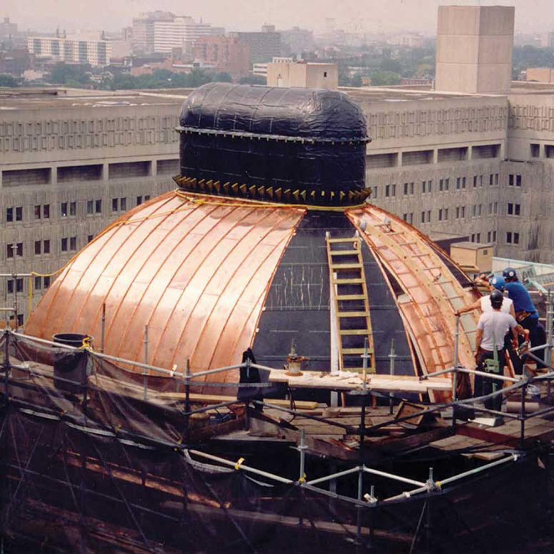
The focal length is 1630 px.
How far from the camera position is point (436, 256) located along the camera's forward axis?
4019cm

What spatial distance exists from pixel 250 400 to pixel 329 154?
29.1 feet

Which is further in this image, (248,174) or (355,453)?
(248,174)

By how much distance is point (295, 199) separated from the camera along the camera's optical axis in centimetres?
4038

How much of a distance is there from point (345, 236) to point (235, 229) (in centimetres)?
286

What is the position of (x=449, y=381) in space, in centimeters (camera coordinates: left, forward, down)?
(-375, 3547, 229)

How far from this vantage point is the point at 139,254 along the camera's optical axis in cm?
4116

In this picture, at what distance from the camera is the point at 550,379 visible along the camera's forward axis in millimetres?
34312

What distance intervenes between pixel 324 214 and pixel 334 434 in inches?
341

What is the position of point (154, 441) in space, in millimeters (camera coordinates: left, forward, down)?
(2518, 33406, 3371)

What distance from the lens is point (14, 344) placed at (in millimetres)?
37125

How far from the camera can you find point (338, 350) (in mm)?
36625

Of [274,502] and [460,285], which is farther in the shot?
[460,285]

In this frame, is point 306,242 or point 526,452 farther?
point 306,242

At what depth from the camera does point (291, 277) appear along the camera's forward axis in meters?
38.0

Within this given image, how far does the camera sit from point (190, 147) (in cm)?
4269

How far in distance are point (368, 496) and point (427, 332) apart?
8016mm

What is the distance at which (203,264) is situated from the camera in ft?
130

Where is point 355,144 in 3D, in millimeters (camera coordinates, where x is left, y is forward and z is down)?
(-1955, 40312, -3272)

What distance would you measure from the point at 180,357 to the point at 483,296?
7.59m

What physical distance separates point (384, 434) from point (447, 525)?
231 centimetres
